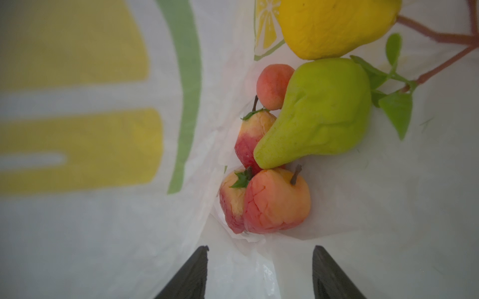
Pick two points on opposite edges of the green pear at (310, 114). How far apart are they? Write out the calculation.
Physical size ≈ 5.6 cm
Endpoints: (300, 66), (319, 154)
Apparent size = √((319 − 300)² + (154 − 66)²) = 90 px
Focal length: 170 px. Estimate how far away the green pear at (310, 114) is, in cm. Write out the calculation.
Depth = focal length × physical size / apparent size = 170 × 5.6 / 90 = 10.6 cm
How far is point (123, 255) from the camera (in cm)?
32.5
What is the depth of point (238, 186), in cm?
16.8
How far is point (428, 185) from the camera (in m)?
0.097
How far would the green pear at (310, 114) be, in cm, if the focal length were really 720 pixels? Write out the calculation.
Depth = focal length × physical size / apparent size = 720 × 5.6 / 90 = 44.8 cm
